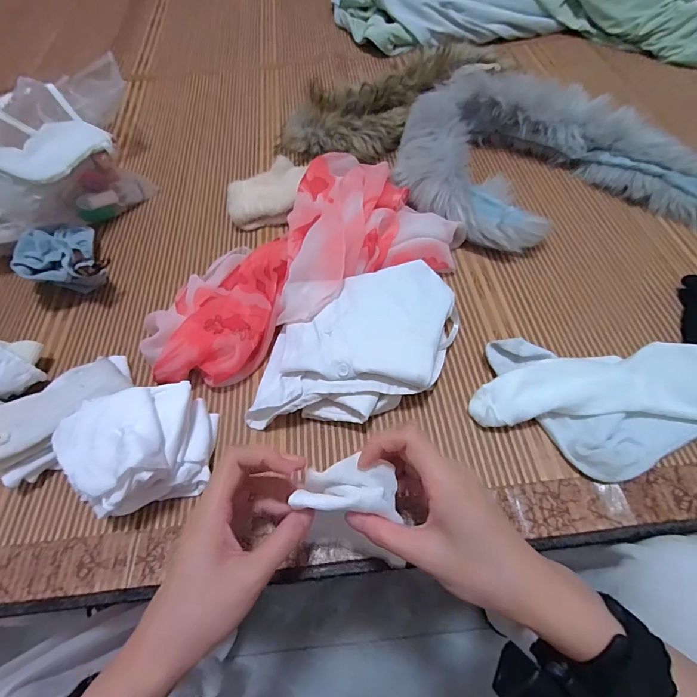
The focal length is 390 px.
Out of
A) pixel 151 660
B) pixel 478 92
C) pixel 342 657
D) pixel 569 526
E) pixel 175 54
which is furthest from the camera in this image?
pixel 175 54

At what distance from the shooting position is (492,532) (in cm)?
22.9

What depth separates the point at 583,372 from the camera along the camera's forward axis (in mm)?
374

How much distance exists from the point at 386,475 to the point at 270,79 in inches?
31.28

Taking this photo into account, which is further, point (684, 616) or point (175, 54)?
point (175, 54)

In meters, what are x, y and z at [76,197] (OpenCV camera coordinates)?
(-0.386, -0.214, 0.547)

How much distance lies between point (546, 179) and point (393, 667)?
795mm

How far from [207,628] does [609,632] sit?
22.5 centimetres

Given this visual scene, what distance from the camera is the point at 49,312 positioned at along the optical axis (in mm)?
490

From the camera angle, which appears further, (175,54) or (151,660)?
(175,54)

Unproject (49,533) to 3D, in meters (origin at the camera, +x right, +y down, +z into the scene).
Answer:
(-0.267, 0.165, 0.345)

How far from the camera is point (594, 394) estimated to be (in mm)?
363

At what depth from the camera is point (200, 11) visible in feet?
2.99

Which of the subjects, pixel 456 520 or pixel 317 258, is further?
pixel 317 258

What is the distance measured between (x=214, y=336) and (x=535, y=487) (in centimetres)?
33.3

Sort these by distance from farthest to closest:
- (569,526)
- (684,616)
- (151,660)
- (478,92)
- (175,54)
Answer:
(175,54), (478,92), (569,526), (684,616), (151,660)

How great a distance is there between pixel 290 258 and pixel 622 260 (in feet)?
1.35

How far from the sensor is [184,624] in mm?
220

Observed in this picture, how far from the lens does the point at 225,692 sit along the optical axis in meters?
0.63

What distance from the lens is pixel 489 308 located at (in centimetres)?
44.9

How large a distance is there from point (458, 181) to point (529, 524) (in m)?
0.40

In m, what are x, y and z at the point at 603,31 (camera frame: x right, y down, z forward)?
(0.506, -0.628, 0.767)

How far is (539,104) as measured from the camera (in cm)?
55.6
